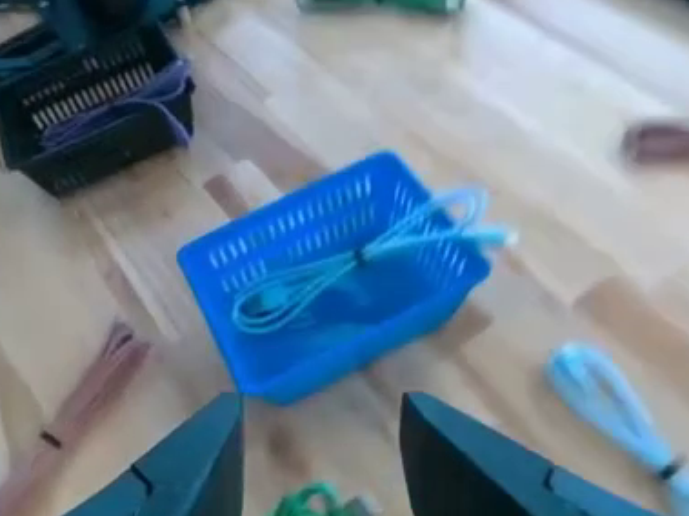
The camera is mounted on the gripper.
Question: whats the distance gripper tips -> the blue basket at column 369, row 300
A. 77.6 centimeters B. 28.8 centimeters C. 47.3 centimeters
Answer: B

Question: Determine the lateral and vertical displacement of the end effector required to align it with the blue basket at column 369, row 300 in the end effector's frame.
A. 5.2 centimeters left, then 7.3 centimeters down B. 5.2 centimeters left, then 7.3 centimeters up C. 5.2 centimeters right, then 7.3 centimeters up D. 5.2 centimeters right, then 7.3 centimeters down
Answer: D

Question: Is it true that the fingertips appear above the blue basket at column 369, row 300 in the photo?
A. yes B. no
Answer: B

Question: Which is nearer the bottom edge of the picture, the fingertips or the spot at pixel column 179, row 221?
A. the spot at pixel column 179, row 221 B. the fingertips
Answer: B

